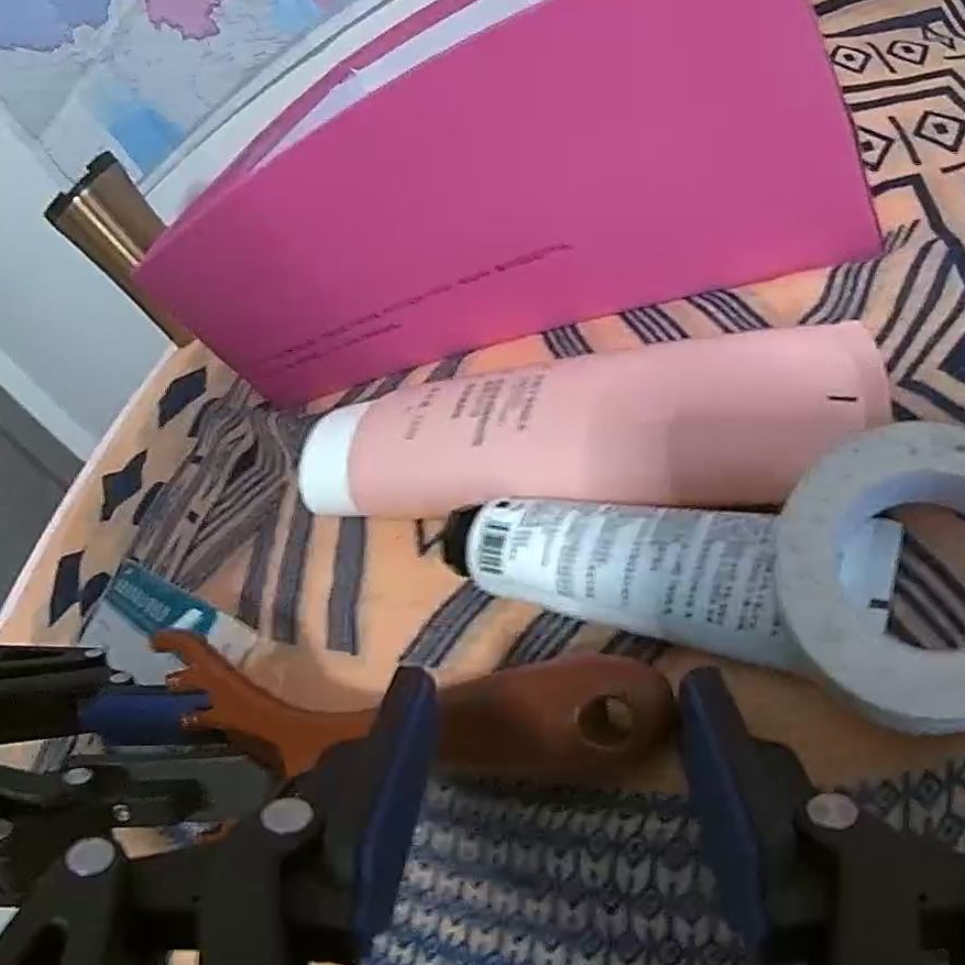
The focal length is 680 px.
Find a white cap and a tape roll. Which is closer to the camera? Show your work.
White cap: at (325, 493), depth ≈ 20.2 cm
Tape roll: at (911, 463), depth ≈ 11.5 cm
Depths: 11.5 < 20.2
Closer to the camera: tape roll
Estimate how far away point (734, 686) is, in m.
0.125
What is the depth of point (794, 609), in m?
0.109
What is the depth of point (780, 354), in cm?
15.7
